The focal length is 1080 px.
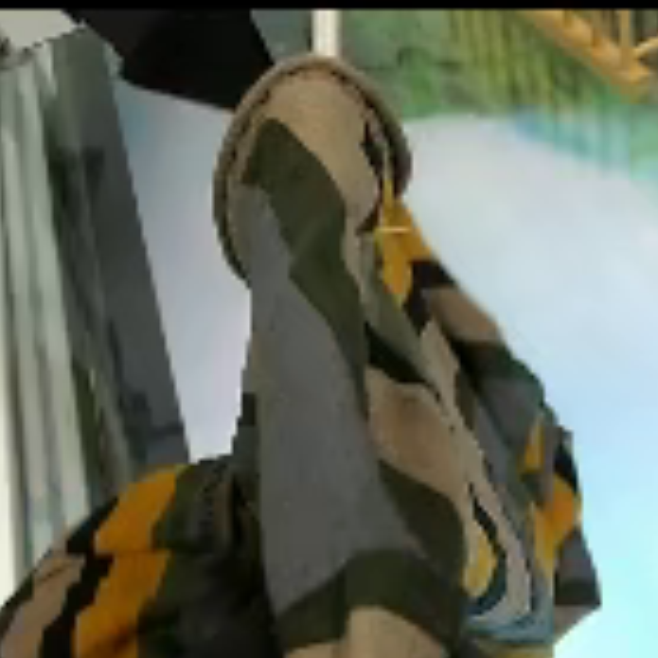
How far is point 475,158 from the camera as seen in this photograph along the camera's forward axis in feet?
2.555

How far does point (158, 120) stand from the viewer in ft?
3.001

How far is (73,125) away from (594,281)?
491mm

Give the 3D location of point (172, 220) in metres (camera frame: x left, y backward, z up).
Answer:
(0.115, -0.816, 0.079)

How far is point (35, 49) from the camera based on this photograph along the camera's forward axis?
41.78 inches

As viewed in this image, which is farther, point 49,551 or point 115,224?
point 115,224

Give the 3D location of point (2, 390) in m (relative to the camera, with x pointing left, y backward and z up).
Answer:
(0.214, -0.713, -0.040)

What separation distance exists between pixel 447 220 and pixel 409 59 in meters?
0.212

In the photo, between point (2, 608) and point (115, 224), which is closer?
point (2, 608)

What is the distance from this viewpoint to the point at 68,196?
0.871m

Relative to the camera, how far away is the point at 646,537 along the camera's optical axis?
521mm

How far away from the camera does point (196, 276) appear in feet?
2.491

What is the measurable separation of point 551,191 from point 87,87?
17.81 inches

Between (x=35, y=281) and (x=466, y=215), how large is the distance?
31.2 centimetres

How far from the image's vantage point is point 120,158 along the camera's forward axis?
89.1cm

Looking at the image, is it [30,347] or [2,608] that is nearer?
[2,608]

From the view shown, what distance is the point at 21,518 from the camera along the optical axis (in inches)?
24.65

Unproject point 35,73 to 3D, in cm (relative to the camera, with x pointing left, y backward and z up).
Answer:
(26.6, -102.5, 23.0)

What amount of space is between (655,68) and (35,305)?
1.543 feet

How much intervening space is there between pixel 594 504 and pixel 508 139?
1.078 ft

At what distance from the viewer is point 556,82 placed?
823mm
